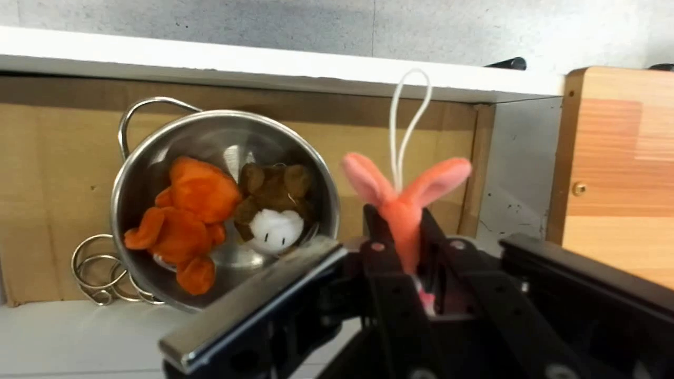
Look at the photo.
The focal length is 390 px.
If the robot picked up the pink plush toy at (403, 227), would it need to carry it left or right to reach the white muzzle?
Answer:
left
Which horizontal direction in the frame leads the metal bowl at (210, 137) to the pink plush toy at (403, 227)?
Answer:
right
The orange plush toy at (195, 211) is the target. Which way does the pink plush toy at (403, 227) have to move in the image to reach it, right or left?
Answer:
left
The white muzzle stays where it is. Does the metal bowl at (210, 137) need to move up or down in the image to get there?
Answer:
down
